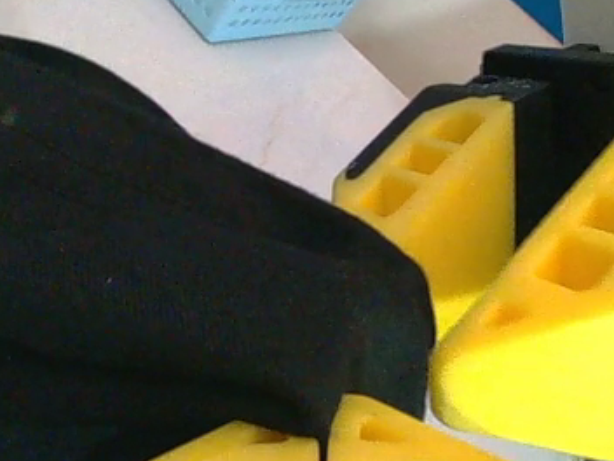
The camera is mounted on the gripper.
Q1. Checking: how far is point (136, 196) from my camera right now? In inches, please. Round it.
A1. 4in

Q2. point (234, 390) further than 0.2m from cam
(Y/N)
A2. N

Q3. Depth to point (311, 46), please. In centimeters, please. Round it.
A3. 64cm

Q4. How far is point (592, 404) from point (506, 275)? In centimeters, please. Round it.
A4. 2cm

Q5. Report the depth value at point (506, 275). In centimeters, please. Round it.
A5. 11cm

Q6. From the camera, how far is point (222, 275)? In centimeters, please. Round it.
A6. 9cm

